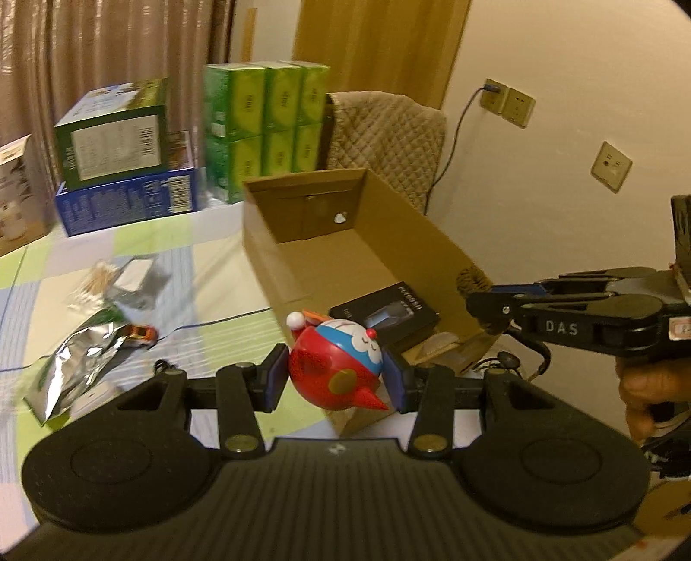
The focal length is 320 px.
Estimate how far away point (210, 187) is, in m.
0.610
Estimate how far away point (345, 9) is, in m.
0.567
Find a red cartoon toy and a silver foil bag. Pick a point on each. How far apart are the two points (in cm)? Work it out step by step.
Red cartoon toy: at (334, 365), depth ~ 12.9 cm
Silver foil bag: at (73, 369), depth ~ 27.4 cm
Gap across the image ~ 32.1 cm
Depth gap = 27.4 - 12.9 = 14.5 cm
Distance = sqrt(gap across the image**2 + depth gap**2) = sqrt(32.1**2 + 14.5**2) = 35.2 cm
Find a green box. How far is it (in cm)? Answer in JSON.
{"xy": [113, 137], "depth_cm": 39.5}
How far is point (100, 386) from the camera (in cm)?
27.7
